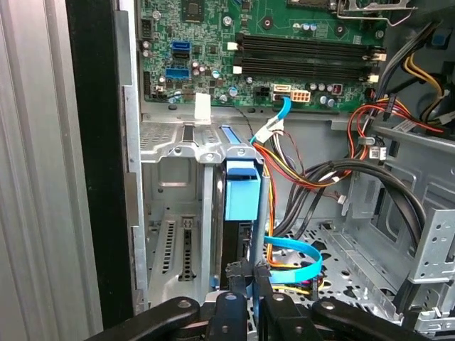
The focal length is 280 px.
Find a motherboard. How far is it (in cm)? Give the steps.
Position in the image: (247, 52)
Edges: (140, 47), (385, 58)
Apparent span = sqrt((385 - 140)^2 + (58 - 47)^2) = 245 px
Actual span ≈ 23.9 cm
Depth = focal length * actual span / apparent span = 280 * 23.9 / 245 = 27.3 cm
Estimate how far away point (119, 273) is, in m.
0.162
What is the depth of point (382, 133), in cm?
29.0
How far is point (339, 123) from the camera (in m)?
0.318
